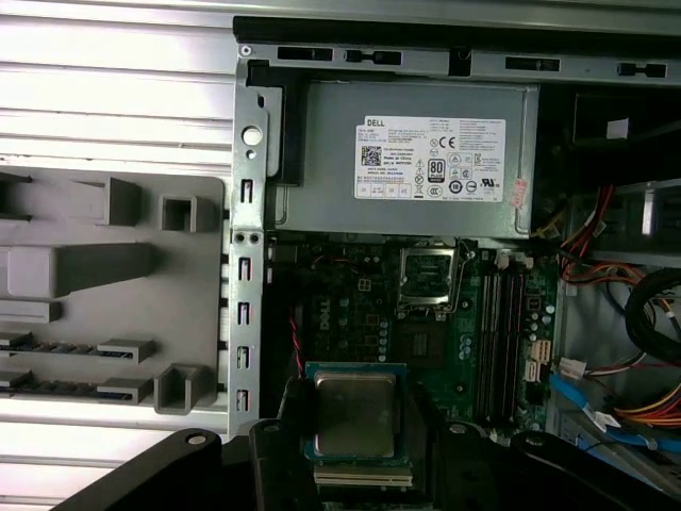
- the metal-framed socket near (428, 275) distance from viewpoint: 36 centimeters.
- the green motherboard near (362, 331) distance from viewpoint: 37 centimeters.
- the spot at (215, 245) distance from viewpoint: 37 centimeters.
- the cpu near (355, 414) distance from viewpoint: 16 centimeters.
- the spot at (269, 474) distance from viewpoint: 9 centimeters.
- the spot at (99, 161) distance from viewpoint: 37 centimeters.
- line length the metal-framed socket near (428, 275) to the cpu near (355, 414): 22 centimeters.
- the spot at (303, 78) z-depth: 21 centimeters.
